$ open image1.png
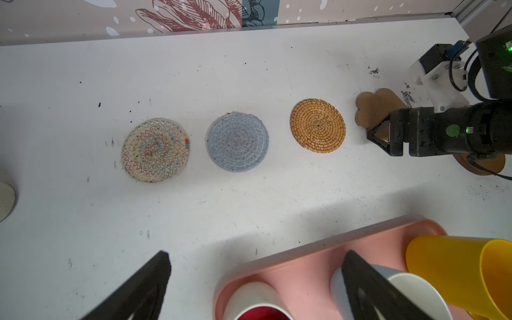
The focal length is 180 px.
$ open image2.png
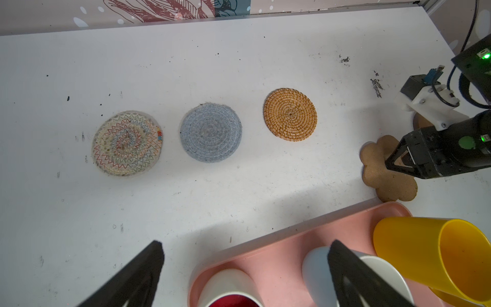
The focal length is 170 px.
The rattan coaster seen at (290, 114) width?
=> To fit around the rattan coaster seen at (290, 114), the fingers should spread 108 millimetres.
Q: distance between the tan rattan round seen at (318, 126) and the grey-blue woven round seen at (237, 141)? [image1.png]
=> A straight line from the tan rattan round seen at (318, 126) to the grey-blue woven round seen at (237, 141) would be 156 millimetres long.
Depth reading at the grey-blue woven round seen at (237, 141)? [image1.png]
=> In camera coordinates, the grey-blue woven round seen at (237, 141) has a depth of 312 millimetres.
